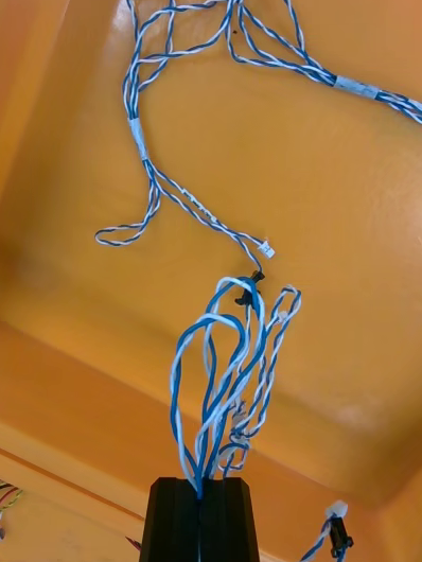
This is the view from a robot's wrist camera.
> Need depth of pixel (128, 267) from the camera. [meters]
0.233 metres
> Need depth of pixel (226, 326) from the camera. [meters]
0.238 metres
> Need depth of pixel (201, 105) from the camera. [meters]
0.201 metres
